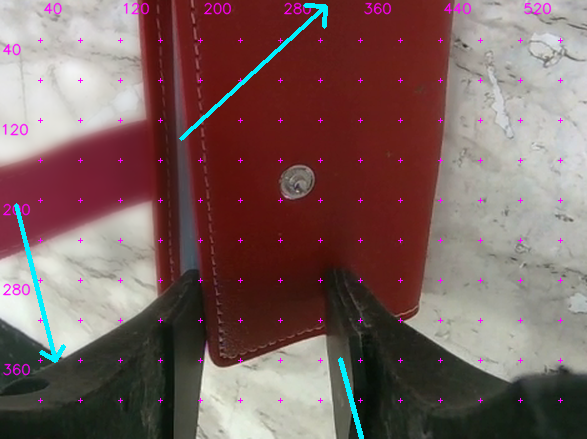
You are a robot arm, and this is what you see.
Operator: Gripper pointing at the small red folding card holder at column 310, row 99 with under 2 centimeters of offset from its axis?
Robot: No.
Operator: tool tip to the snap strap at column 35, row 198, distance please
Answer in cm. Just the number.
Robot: 6.4
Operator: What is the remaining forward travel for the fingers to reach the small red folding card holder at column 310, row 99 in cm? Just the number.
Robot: 1.7
